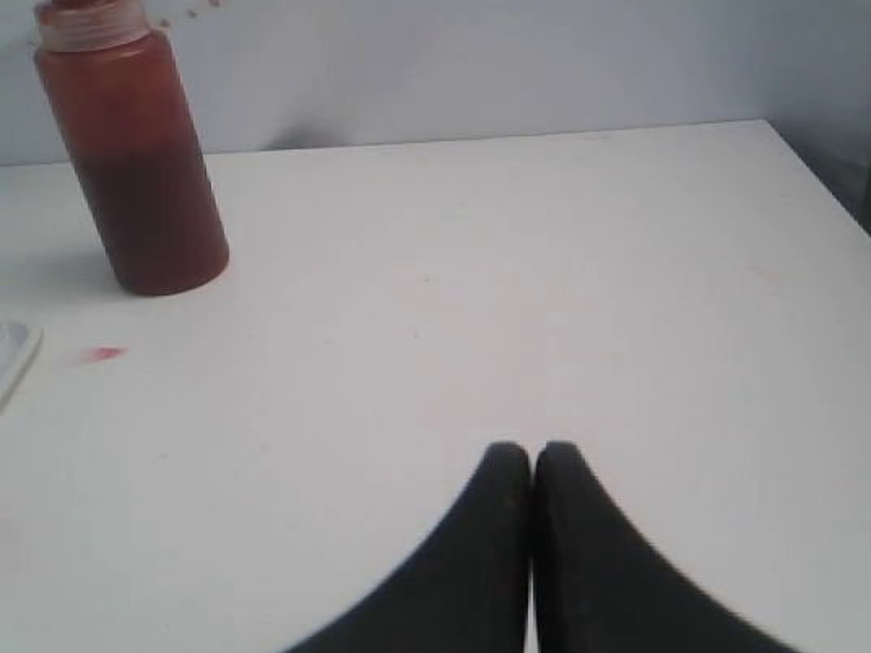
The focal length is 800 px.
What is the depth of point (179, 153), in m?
0.475
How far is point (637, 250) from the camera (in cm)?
53.2
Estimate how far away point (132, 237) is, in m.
0.488
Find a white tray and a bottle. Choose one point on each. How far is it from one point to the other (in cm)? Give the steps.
White tray: at (26, 338), depth: about 46.7 cm
Bottle: at (106, 67), depth: about 43.4 cm
Difference across the image: about 15.9 cm
Depth difference = 46.7 - 43.4 = 3.3 cm
Distance = sqrt(difference across the image^2 + depth difference^2) = sqrt(15.9^2 + 3.3^2) = 16.2 cm
